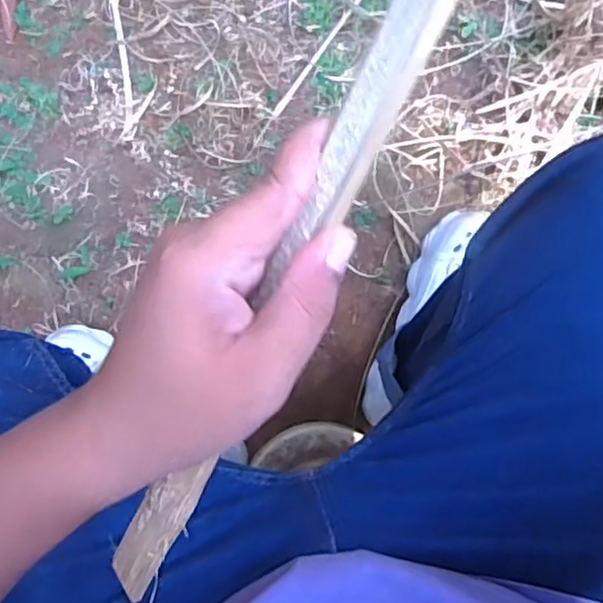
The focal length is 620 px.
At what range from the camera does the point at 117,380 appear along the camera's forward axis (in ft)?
0.77

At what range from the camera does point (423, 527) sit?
391 mm

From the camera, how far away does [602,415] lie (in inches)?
14.27

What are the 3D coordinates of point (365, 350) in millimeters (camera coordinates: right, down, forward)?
(75, 59, 789)

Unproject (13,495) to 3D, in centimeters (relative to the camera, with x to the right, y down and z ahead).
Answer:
(-11.5, 7.7, 24.1)

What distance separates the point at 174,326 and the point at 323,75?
597mm

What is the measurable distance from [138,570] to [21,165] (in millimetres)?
591

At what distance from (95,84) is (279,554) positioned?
59.5cm

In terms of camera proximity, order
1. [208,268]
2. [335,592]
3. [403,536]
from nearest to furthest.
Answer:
[208,268]
[335,592]
[403,536]

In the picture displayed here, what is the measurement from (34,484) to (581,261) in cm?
29.4

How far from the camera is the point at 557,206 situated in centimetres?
37.1

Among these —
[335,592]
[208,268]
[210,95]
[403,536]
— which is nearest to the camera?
[208,268]

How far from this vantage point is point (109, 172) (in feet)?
2.42

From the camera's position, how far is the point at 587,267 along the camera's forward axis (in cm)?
35.1

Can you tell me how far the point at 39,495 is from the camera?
9.42 inches

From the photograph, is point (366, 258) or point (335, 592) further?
point (366, 258)

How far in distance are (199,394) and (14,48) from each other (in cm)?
68.5

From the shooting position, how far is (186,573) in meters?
0.39

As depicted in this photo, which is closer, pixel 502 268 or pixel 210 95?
pixel 502 268

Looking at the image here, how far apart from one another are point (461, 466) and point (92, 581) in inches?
9.06

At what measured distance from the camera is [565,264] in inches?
14.11

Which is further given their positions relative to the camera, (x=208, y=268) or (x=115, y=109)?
(x=115, y=109)

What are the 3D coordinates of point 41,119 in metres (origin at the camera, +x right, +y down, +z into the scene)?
(-0.323, -0.226, 0.728)
